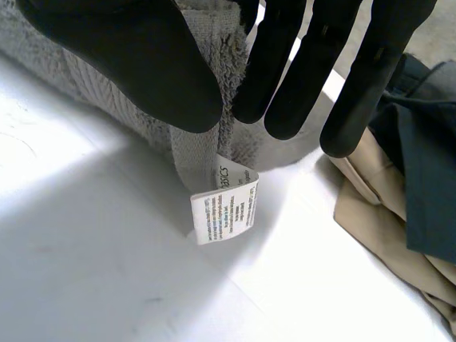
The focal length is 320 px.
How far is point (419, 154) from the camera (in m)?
0.20
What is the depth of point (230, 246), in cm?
16.6
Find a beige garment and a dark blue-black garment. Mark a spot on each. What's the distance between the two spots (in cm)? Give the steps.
Beige garment: pixel (370, 204), depth ≈ 24.3 cm
Dark blue-black garment: pixel (436, 124), depth ≈ 20.4 cm
Difference in the image plane ≈ 6.5 cm
Depth difference = 24.3 - 20.4 = 3.9 cm
Total distance = √(difference in the image plane² + depth difference²) = √(6.5² + 3.9²) = 7.6 cm
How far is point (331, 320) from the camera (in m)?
0.17
